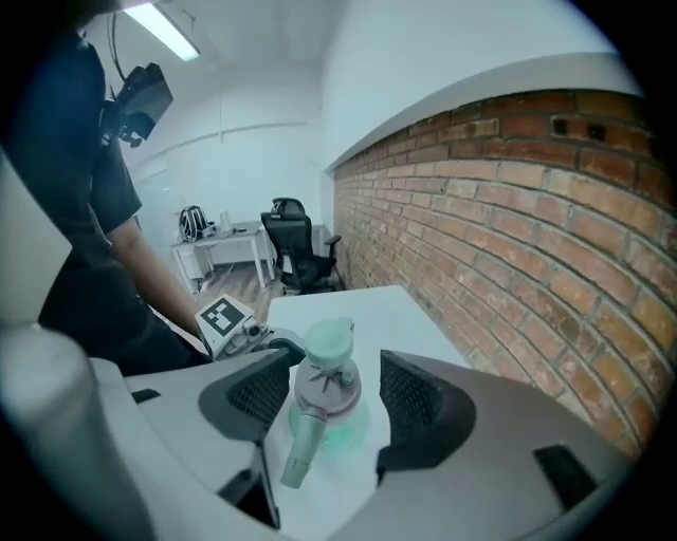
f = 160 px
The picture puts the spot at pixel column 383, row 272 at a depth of 0.932 m.
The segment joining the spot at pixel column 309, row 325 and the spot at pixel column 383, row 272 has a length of 0.578 m.
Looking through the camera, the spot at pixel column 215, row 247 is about 2.321 m away.
